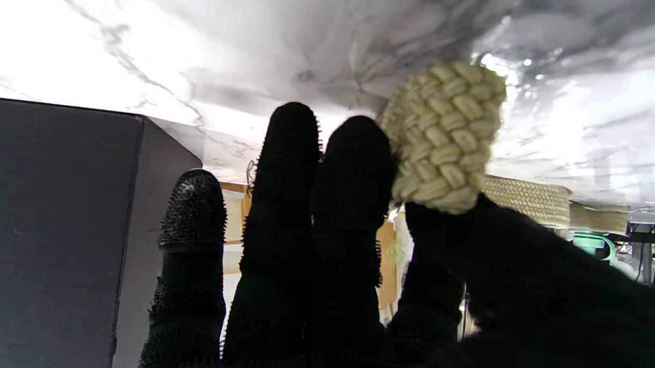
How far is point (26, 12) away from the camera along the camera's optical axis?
0.214 ft

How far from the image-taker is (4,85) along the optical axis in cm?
11.1

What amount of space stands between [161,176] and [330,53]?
14.0cm

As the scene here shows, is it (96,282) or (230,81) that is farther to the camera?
(96,282)

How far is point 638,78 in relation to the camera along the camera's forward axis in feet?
0.26

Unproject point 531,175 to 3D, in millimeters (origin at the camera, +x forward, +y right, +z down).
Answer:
(226, 155, -6)

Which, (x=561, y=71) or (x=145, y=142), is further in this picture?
(x=145, y=142)

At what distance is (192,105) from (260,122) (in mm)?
31

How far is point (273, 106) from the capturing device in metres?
0.12

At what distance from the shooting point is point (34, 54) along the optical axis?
8.5cm

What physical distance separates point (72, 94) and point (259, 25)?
0.10 metres

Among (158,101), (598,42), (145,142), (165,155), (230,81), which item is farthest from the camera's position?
(165,155)

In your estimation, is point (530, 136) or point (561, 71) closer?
point (561, 71)

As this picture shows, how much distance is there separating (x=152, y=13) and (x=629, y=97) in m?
0.13

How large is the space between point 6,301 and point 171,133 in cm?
10.9

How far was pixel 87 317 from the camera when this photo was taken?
12.8cm

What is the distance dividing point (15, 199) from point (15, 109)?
4.2cm

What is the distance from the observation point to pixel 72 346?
12.6cm

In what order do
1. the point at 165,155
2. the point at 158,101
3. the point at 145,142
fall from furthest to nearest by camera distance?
the point at 165,155, the point at 145,142, the point at 158,101

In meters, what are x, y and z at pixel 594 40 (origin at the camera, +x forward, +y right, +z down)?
(0.064, 0.058, -0.031)

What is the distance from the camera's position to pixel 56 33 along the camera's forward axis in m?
0.07

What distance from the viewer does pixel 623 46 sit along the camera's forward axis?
0.07 m

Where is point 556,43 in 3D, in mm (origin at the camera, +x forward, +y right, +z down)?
(66, 51, -31)
